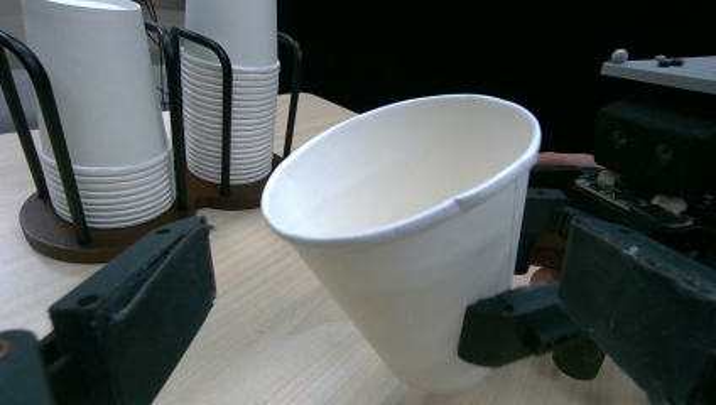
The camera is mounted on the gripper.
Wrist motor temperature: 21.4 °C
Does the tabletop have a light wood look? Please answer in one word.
Yes

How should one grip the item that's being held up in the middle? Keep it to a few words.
Gently, without crushing its sides

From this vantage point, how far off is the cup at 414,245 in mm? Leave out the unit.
89

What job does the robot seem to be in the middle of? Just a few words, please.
Handling a paper cup

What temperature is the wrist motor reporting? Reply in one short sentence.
The wrist motor is reporting 21.4 °C.

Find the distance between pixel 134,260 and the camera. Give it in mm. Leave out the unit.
68

